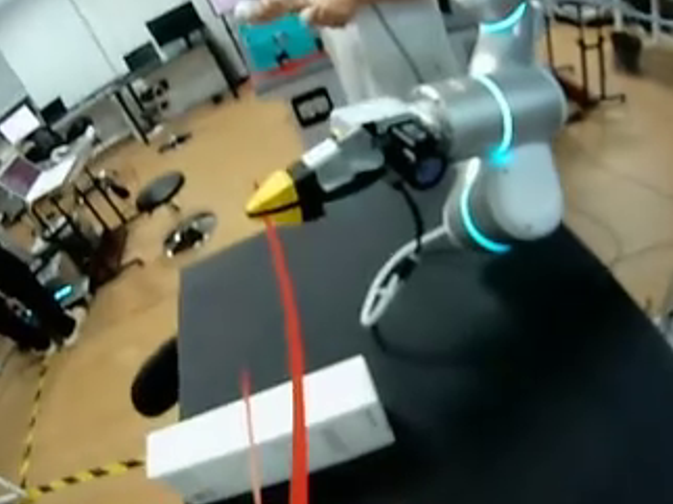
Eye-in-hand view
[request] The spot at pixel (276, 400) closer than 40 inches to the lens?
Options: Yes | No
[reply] Yes
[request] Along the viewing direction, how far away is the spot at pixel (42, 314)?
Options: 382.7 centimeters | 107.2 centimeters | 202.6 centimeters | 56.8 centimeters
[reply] 202.6 centimeters
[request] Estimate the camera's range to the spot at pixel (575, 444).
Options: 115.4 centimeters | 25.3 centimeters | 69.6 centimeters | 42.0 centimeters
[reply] 42.0 centimeters
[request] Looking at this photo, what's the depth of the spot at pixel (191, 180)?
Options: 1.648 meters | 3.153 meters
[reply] 3.153 meters
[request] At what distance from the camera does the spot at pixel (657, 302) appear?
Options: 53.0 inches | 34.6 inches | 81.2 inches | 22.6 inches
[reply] 53.0 inches
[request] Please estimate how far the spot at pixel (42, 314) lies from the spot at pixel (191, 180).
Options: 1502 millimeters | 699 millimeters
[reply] 1502 millimeters
